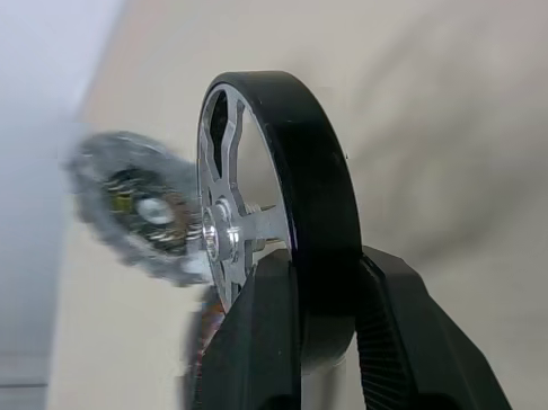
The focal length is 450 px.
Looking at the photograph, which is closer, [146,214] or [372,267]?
[372,267]

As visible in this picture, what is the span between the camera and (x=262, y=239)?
0.116m

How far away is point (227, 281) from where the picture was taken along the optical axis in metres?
0.143

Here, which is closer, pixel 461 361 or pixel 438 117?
pixel 461 361

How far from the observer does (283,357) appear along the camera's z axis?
0.063 m

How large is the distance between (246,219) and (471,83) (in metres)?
0.100

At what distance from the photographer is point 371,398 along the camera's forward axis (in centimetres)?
7.5

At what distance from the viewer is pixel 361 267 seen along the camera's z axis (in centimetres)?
8.1

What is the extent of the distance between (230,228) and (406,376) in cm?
8.2

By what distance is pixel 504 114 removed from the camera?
15.1 cm

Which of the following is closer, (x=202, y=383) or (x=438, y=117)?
(x=202, y=383)

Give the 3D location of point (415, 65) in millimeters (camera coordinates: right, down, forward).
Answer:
(58, -57, 184)

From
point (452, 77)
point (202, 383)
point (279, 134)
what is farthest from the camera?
point (452, 77)

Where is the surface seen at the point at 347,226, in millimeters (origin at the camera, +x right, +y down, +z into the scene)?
(14, 4, 84)

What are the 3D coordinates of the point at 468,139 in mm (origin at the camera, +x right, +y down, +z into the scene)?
(69, -23, 159)

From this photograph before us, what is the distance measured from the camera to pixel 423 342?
6.5 cm

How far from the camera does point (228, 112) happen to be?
127 mm

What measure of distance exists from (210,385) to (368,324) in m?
0.030

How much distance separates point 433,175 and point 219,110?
0.085 meters

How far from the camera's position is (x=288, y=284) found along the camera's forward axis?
7.4cm

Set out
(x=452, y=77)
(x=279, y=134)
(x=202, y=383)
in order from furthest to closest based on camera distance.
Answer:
(x=452, y=77) → (x=279, y=134) → (x=202, y=383)

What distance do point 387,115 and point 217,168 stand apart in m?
0.084

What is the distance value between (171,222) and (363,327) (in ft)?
0.418
